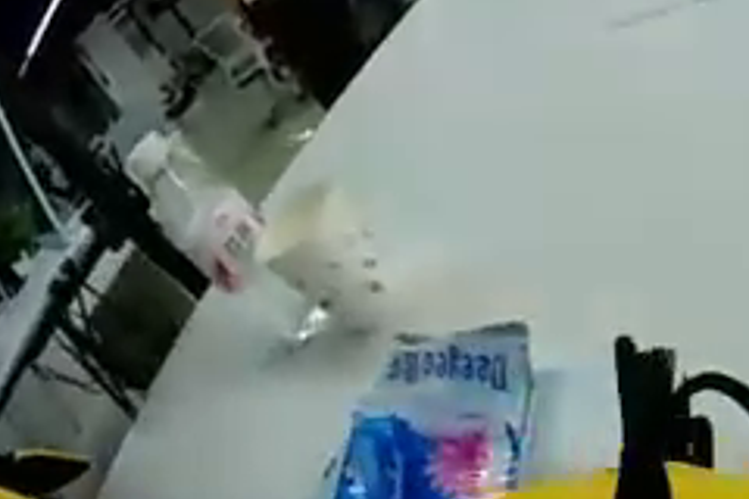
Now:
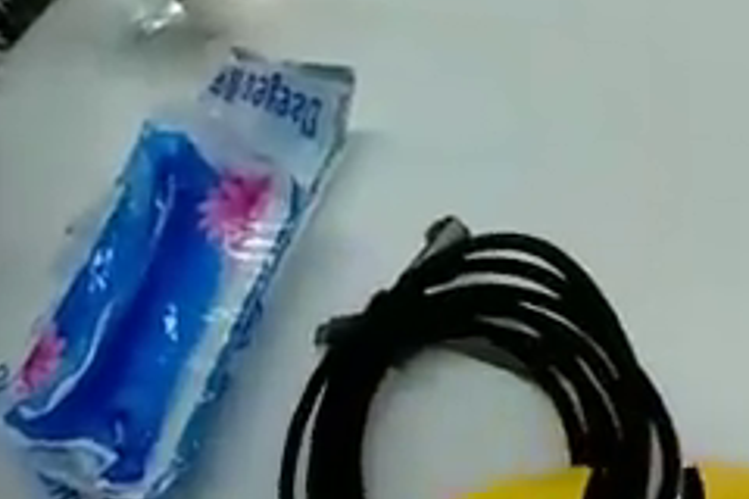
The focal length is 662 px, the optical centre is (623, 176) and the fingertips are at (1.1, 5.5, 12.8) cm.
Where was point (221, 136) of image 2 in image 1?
[427, 407]
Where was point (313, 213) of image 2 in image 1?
[529, 448]
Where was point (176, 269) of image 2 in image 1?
out of view
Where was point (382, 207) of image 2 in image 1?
[586, 426]
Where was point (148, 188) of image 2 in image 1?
[373, 467]
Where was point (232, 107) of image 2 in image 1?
[418, 384]
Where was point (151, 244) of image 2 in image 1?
out of view
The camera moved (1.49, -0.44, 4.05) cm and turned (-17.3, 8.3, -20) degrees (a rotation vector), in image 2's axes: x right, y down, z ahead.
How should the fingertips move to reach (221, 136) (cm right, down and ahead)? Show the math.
In image 1: (427, 407)
Lens distortion: too large to triangulate
Depth by eye: about 24.1 cm
Right of the camera: about -16.9 cm
Down from the camera: about -1.7 cm
From the fingertips = (right, down, depth) - fingertips = (-16.9, -1.7, 24.1) - (1.1, 5.5, 12.8) = (-18.0, -7.2, 11.3) cm
Between the fingers? no
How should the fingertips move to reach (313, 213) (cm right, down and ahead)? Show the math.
In image 1: (529, 448)
Lens distortion: too large to triangulate
Depth by eye: about 22.5 cm
Right of the camera: about -11.4 cm
Down from the camera: about 1.4 cm
From the fingertips = (right, down, depth) - fingertips = (-11.4, 1.4, 22.5) - (1.1, 5.5, 12.8) = (-12.5, -4.1, 9.7) cm
Between the fingers? no
